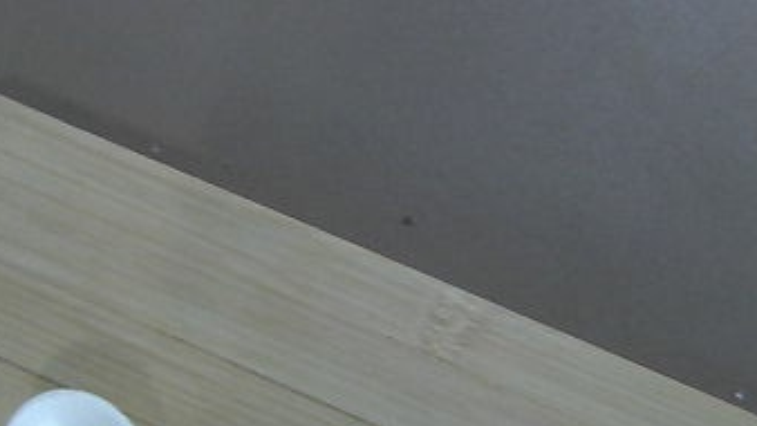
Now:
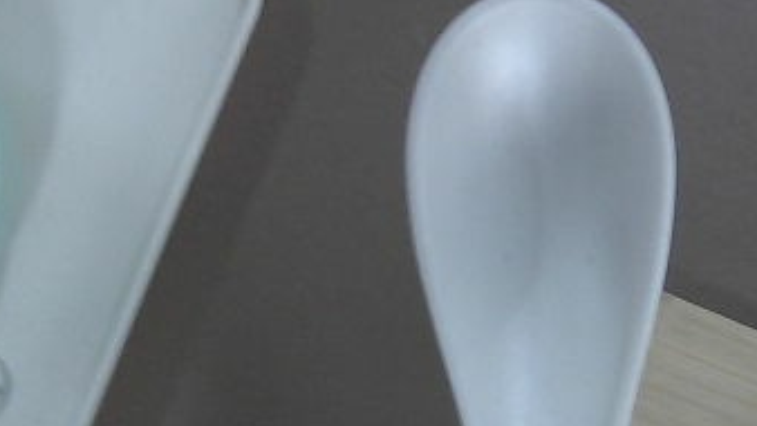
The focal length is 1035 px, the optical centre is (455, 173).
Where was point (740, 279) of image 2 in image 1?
[95, 93]
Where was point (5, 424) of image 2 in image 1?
out of view
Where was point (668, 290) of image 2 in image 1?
[17, 102]
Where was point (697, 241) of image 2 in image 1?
[54, 54]
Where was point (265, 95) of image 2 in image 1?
out of view
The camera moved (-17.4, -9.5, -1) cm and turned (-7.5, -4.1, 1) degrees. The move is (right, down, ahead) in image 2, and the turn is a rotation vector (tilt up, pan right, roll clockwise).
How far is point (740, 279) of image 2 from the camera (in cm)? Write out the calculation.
Match in image 1: (95, 93)
Lens distortion: small
Without the rotation = (95, 93) rotated by (7.5, 4.1, -1) degrees = (168, -36)
Shift in x = 168 - 740 = -572 px
Pixels from centre = 168 - 455 = -287 px
Depth = (focal length · move right - pixels from centre · move ahead) / shift = (1035 · (-17.4) - (-287) · (-1)) / (-572) = (-18009 - 287) / (-572) = -18296 / (-572) = 32.0 cm
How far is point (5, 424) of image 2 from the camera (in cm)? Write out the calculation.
Match in image 1: out of view, so can't triangulate
Depth by eye ≈ 32.2 cm
